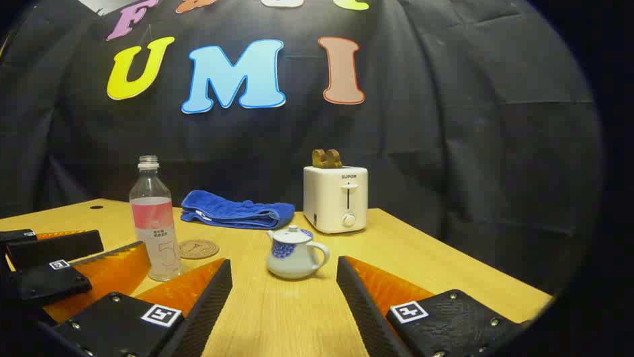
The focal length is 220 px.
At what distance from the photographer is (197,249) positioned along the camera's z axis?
1.121ft

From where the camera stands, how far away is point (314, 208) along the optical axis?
52.0 cm

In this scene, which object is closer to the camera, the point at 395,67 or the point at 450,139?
the point at 450,139

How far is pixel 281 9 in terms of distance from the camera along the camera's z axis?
62.9cm

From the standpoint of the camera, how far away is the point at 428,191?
2.213 feet

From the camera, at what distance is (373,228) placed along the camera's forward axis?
20.91 inches

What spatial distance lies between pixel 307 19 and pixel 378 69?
1.211ft

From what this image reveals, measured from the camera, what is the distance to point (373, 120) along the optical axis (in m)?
0.742

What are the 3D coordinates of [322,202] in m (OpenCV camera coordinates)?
(0.014, 0.061, 0.481)

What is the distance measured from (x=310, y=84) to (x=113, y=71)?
2.622 ft

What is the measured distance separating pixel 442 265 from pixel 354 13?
1.064 m

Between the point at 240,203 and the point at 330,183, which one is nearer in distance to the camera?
the point at 330,183

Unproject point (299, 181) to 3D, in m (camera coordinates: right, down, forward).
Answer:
(-0.055, 0.010, 0.700)

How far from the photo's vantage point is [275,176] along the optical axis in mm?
680

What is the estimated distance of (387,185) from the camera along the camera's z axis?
768 mm

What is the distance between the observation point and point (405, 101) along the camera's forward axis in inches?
28.20

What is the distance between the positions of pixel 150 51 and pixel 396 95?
39.02 inches

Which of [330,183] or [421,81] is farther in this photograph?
[421,81]

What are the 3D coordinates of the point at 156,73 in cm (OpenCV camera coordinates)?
(-56.2, -43.3, 52.6)

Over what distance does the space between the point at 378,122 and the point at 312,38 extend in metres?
0.440

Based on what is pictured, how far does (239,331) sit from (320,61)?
838mm
